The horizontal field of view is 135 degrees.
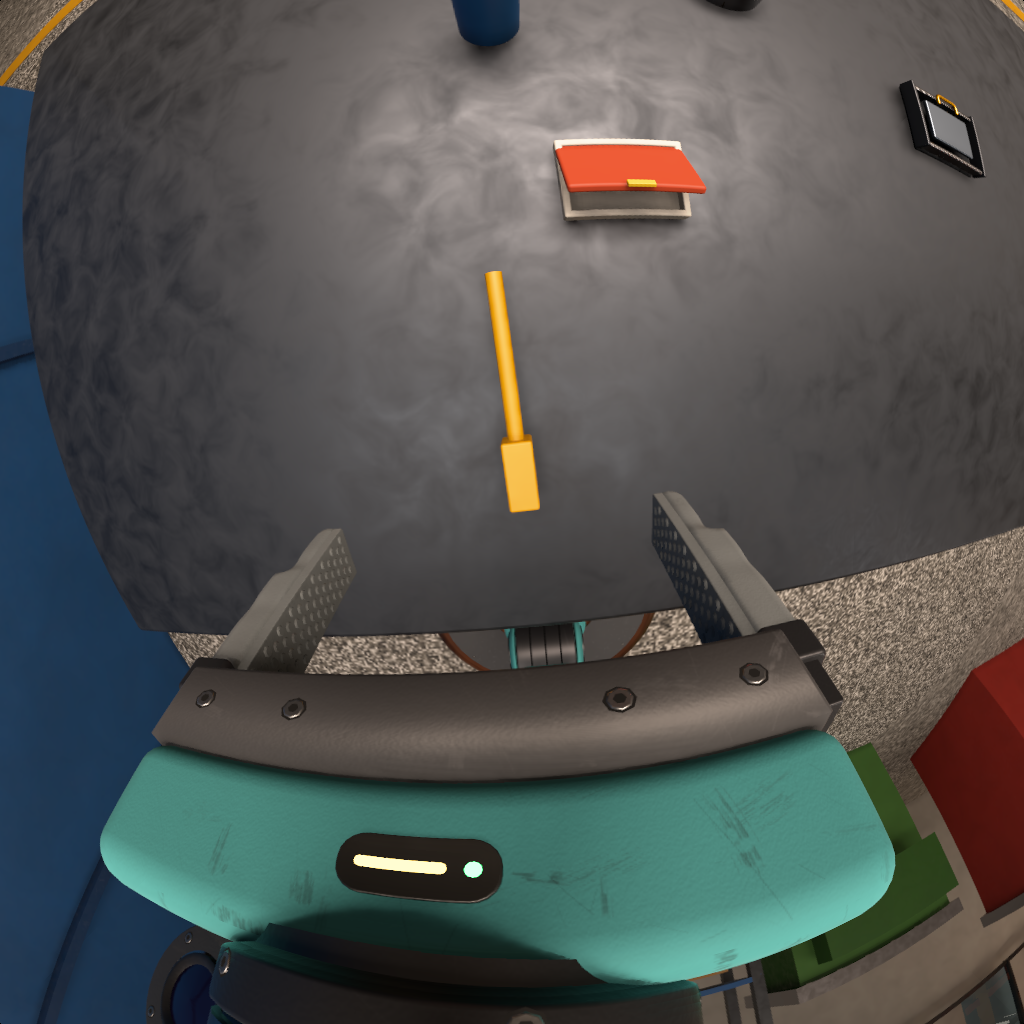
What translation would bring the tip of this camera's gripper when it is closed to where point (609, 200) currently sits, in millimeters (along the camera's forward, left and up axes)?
(169, -95, 293)

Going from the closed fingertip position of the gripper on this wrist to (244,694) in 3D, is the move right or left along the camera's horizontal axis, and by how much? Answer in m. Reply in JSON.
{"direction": "left", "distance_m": 0.041}

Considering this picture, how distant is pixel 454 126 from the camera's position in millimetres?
294

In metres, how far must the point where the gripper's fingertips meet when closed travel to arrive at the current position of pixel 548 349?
0.293

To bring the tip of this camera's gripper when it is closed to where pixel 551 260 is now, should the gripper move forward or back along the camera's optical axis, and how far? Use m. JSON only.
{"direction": "forward", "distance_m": 0.203}

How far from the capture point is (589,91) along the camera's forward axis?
0.272 meters

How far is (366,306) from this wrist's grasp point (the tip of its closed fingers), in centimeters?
33.2

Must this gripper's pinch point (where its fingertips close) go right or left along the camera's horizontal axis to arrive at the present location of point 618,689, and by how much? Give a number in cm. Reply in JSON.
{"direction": "right", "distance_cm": 2.1}

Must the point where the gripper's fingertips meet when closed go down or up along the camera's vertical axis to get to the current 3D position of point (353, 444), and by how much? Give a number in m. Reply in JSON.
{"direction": "up", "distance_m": 0.080}

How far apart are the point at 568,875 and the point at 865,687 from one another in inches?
119.82

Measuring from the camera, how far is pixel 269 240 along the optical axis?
1.108 feet

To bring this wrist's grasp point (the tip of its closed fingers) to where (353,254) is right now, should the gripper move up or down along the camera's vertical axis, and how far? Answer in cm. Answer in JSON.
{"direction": "up", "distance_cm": 25.6}

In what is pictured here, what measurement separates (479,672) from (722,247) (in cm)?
44.8

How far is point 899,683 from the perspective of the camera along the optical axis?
75.88 inches

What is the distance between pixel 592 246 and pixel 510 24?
9.83 inches

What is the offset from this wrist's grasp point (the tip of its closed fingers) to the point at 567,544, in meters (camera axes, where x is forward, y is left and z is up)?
(0.333, -0.068, -0.028)

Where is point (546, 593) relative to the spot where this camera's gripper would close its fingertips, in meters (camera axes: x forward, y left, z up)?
(0.364, -0.047, -0.089)

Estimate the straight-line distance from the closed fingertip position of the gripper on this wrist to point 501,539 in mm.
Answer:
333

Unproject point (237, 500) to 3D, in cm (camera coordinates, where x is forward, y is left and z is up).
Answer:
(46.8, 34.1, 1.4)

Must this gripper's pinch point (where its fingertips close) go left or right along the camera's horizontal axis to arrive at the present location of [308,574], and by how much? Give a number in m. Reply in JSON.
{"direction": "left", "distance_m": 0.057}
